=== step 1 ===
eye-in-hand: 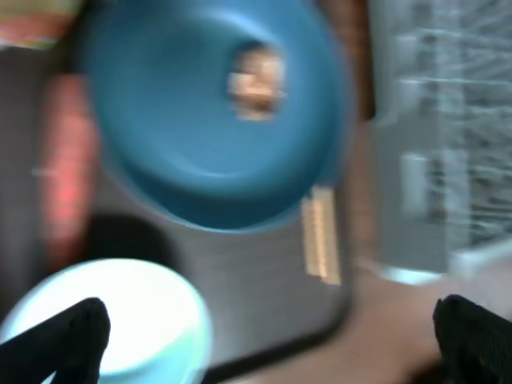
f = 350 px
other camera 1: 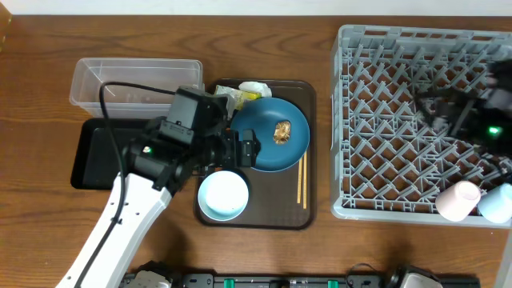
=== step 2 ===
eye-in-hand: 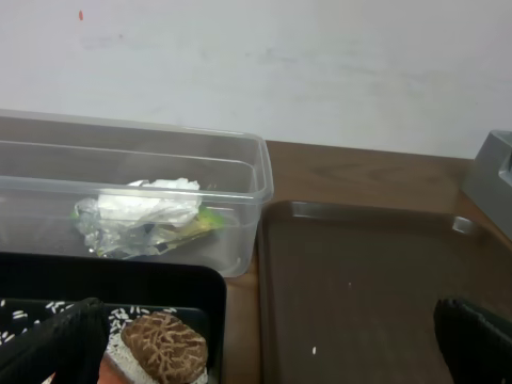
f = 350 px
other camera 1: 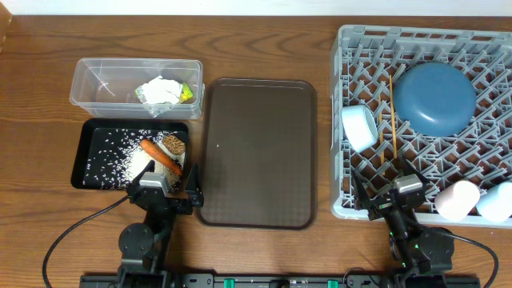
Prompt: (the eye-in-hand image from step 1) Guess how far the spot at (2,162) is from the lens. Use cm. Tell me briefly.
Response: Maybe 24.3 centimeters.

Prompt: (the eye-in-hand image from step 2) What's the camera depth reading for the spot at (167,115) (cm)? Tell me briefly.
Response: About 59.0 centimeters from the camera.

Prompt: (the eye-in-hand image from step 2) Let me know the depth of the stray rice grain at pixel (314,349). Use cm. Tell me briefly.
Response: 27.2 centimeters or so.

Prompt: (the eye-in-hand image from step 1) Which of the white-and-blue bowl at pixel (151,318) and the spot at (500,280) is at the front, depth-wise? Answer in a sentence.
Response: The white-and-blue bowl at pixel (151,318) is closer.

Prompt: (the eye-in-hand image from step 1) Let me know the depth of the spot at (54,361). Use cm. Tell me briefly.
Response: 7.5 centimeters from the camera.

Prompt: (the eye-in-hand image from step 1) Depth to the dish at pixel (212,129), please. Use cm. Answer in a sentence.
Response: It's roughly 29.7 centimeters from the lens.

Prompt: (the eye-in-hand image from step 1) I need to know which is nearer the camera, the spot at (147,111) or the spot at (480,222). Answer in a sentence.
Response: It looks like the spot at (147,111) is nearer.

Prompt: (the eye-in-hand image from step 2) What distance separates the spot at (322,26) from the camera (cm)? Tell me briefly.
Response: Roughly 53.1 centimeters.

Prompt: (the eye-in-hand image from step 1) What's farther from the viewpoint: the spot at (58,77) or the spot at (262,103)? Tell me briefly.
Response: Farther: the spot at (262,103)

